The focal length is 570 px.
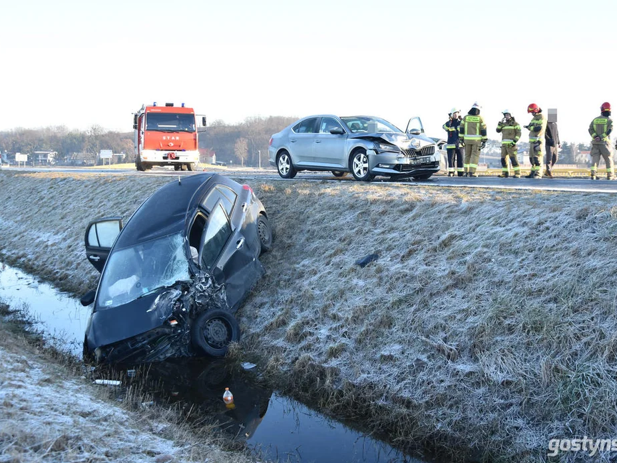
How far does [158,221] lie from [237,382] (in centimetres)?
269

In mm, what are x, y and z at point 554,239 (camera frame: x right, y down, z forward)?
(3146, 102, 7218)

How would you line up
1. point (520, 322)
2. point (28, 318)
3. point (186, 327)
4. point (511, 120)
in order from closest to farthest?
point (520, 322) → point (186, 327) → point (28, 318) → point (511, 120)

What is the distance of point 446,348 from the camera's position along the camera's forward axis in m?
6.51

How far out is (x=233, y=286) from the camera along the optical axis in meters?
8.93

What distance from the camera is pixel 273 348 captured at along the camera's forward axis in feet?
27.0

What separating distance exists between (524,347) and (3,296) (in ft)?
34.1

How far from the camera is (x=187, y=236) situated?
323 inches

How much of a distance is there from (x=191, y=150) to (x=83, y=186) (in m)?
5.06

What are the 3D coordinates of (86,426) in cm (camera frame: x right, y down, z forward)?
(-187, 164, 486)

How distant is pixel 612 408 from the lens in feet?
16.1

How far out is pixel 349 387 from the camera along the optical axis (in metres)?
6.86

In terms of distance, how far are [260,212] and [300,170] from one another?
174 inches

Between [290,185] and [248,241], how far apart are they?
4.16 metres

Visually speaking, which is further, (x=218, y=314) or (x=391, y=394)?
(x=218, y=314)

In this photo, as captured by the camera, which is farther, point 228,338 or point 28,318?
point 28,318

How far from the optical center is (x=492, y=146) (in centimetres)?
4110

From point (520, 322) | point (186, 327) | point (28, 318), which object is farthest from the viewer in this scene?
point (28, 318)

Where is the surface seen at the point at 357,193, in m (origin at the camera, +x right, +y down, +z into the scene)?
(1.01, -0.77, 11.61)

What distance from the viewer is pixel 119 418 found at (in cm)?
540

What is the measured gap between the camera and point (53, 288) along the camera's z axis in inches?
503

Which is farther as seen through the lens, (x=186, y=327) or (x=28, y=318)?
(x=28, y=318)

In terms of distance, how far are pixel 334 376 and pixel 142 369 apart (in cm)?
269
